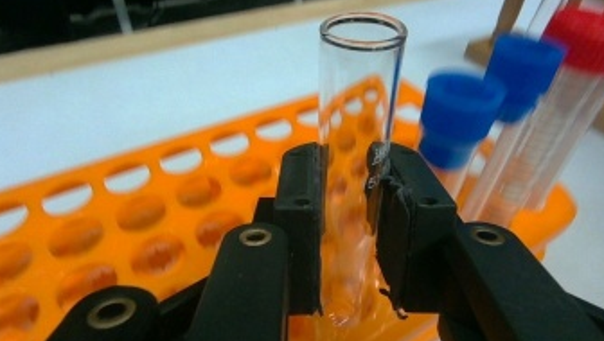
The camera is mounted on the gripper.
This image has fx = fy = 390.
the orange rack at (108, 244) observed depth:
5 in
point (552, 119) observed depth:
4 in
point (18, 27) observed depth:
58 in
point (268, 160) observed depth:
7 in
